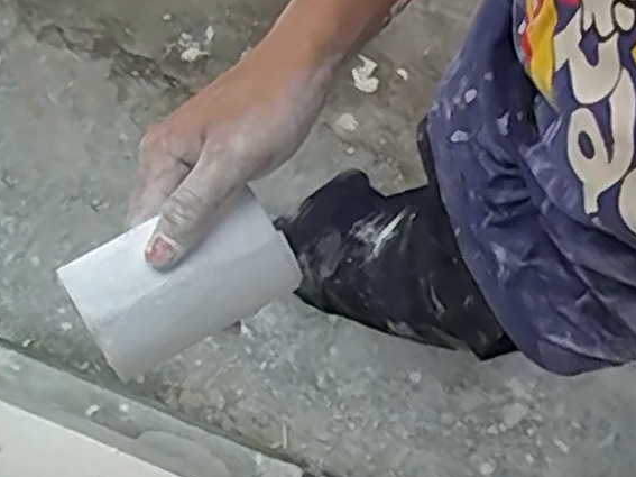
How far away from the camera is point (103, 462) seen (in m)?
0.67

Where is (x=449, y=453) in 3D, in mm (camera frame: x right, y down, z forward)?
(231, 379, 1437)

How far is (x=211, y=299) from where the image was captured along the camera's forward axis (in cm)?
39.8

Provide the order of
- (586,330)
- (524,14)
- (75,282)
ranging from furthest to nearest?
(586,330) → (524,14) → (75,282)

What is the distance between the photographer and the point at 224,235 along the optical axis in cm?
39.0

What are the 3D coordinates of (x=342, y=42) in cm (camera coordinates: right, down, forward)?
(1.2, -9.9, 40.3)

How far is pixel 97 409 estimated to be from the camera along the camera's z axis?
37.21 inches

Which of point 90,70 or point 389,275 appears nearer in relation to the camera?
point 389,275

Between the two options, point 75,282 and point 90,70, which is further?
point 90,70

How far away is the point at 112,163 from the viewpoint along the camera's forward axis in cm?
156.5

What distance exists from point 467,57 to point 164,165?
0.967 feet

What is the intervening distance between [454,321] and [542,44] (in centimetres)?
27.7

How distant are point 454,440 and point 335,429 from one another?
21.2 cm

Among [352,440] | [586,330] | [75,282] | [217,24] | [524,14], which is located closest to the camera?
[75,282]

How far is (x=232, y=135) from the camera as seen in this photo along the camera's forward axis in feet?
1.21

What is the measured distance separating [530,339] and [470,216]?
3.76 inches

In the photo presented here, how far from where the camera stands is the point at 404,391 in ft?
4.80

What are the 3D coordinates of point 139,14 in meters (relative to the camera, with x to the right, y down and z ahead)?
(-0.361, -0.454, 1.603)

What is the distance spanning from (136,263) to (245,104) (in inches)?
3.61

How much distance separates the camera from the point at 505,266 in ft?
1.77

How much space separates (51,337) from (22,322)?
0.06 m

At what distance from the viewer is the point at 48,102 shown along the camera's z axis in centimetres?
159.2

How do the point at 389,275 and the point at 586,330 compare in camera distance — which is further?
the point at 389,275
